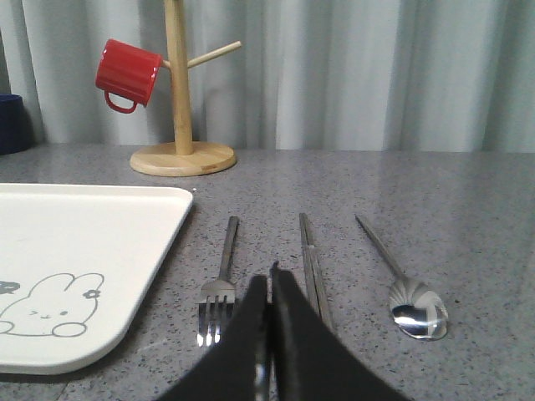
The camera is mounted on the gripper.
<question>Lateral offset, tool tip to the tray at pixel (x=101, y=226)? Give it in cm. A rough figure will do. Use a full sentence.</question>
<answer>To line the gripper up with the tray at pixel (x=101, y=226), it needs to move 16 cm left.</answer>
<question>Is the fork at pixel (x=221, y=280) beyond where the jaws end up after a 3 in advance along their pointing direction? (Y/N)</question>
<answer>Y</answer>
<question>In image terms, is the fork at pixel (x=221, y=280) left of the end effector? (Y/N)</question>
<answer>Y</answer>
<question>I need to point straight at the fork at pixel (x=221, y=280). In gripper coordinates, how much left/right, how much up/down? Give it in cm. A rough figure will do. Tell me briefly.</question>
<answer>You'd move 4 cm left and 10 cm down.</answer>
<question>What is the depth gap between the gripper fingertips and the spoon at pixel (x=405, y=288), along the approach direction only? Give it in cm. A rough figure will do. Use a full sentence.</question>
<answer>The remaining forward travel before the fingers are even with the spoon at pixel (x=405, y=288) is 16 cm.</answer>
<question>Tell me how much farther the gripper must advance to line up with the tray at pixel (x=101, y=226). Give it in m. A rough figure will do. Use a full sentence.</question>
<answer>Projected onto the approach axis, the distance from the fingertips to the tray at pixel (x=101, y=226) comes to 0.26 m.</answer>
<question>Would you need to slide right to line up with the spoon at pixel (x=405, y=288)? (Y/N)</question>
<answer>Y</answer>
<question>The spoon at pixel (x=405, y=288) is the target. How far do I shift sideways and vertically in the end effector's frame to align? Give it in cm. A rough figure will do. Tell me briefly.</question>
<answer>Move the gripper 10 cm right and 10 cm down.</answer>
